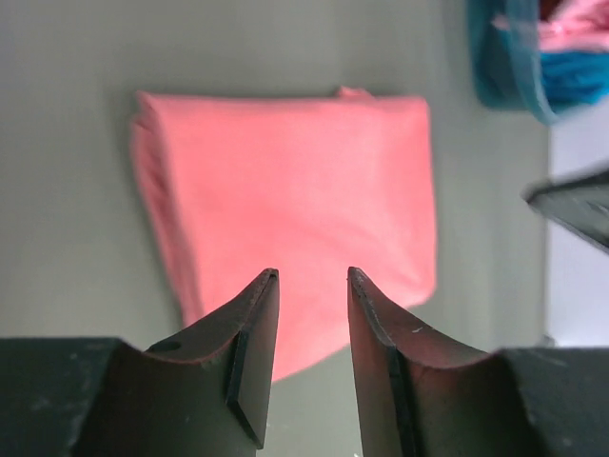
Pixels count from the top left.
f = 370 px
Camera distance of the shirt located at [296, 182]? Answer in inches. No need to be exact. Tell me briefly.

The estimated depth of the shirt located at [296, 182] from the camera is 11 in.

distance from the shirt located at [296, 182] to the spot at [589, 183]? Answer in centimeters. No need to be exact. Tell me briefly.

The shirt located at [296, 182] and the spot at [589, 183] are 21 cm apart.

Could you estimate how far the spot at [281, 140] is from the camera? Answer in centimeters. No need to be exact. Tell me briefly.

Measured from the camera, the spot at [281, 140] is 27 cm away.

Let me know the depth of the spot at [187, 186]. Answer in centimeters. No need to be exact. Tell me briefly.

The spot at [187, 186] lies at roughly 22 cm from the camera.

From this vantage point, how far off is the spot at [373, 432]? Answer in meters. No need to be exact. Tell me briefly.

The estimated depth of the spot at [373, 432] from the camera is 0.08 m.

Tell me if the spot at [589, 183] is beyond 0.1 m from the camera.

Yes.

